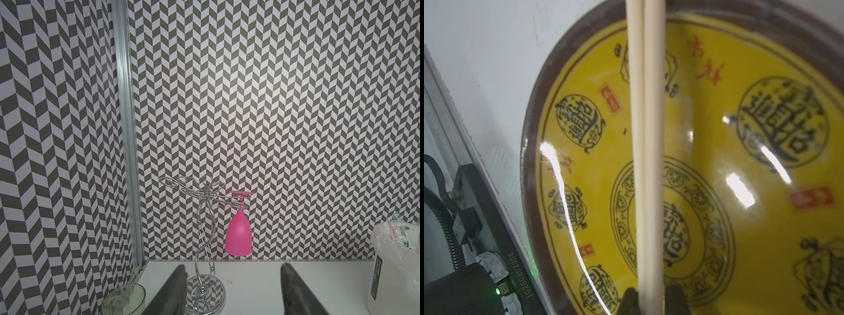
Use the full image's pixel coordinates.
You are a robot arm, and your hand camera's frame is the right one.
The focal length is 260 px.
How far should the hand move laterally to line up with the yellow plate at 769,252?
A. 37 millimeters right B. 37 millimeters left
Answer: A
